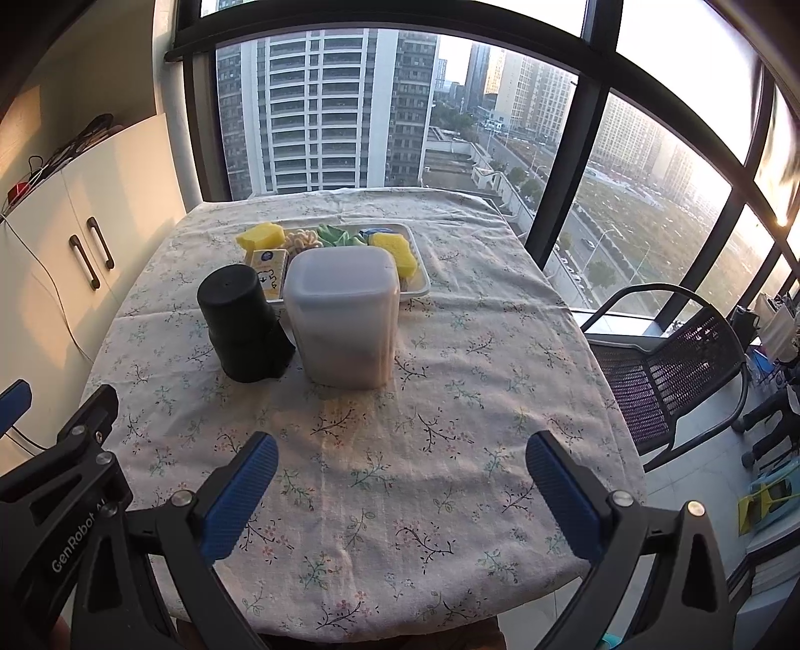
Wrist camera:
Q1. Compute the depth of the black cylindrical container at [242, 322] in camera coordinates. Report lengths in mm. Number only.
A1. 275

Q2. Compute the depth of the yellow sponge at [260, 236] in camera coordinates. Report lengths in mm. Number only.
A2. 412

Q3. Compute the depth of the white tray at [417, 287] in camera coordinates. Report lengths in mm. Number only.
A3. 427

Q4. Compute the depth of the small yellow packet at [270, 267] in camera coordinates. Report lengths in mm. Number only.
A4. 391

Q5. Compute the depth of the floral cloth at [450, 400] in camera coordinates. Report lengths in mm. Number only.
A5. 342

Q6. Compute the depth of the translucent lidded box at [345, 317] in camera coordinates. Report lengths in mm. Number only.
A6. 265

